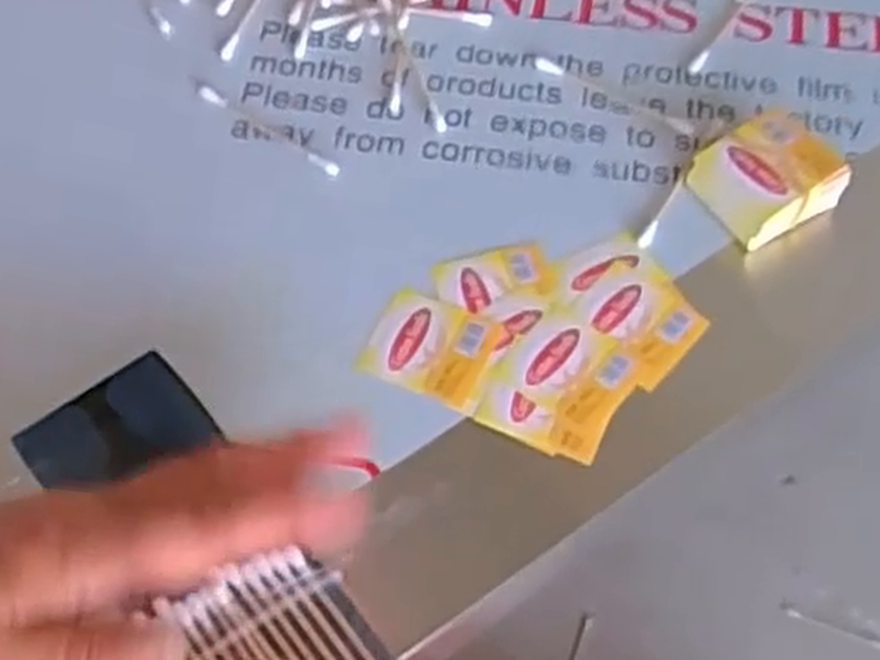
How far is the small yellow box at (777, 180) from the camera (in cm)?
42.6
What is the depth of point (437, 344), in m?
0.400
